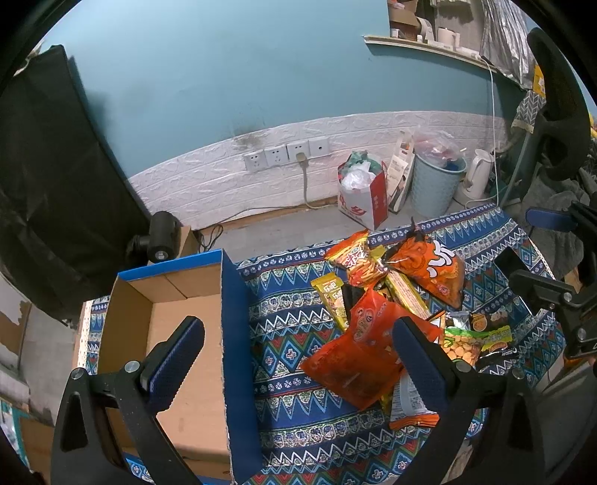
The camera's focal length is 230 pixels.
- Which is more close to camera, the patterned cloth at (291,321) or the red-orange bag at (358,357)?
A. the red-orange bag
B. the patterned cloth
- A.
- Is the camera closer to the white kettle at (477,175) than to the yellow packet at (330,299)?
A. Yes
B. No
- B.
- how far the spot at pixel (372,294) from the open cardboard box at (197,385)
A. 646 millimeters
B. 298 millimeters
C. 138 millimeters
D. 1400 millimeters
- B.
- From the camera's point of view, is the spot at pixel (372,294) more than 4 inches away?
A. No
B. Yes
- B.
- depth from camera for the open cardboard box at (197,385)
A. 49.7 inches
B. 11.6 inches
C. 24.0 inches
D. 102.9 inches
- B.
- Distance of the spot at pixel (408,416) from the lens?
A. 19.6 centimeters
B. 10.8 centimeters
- A.
